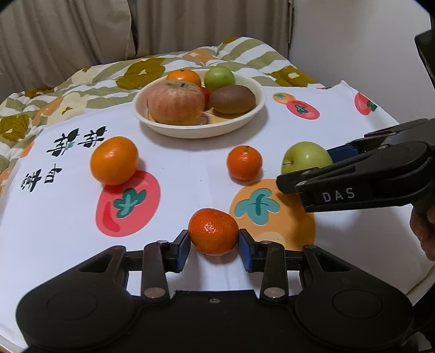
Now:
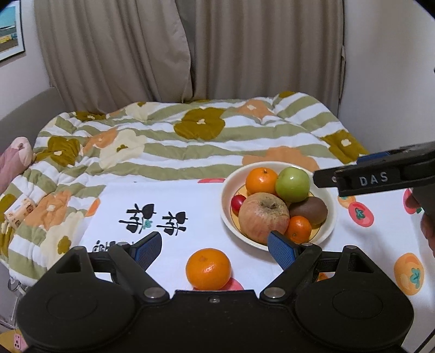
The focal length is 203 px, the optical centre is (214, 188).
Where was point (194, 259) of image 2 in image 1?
[97, 149]
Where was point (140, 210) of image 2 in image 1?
[66, 136]
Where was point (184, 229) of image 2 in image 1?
[102, 139]
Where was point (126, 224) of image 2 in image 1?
[52, 152]
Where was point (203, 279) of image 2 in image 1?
[105, 165]
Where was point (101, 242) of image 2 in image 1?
[29, 174]
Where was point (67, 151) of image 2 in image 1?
[17, 127]
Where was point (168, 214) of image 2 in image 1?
[89, 132]
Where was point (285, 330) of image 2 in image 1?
on the gripper
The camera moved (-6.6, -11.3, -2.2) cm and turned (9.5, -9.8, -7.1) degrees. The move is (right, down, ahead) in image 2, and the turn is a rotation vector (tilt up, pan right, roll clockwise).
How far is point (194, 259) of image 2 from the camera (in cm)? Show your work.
In image 1: (97, 149)
Lens distortion: too large to triangulate
Estimated depth ≈ 24.5 cm
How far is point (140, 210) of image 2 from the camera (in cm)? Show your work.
In image 1: (66, 136)
Lens distortion: too large to triangulate
Estimated depth ≈ 36.7 cm
